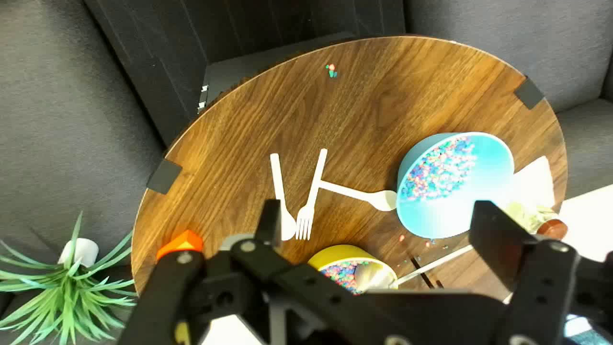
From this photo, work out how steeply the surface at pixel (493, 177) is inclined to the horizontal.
approximately 36 degrees

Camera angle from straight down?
approximately 32 degrees

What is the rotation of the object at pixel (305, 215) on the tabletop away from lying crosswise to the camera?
approximately 80 degrees

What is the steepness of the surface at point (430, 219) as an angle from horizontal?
approximately 65 degrees

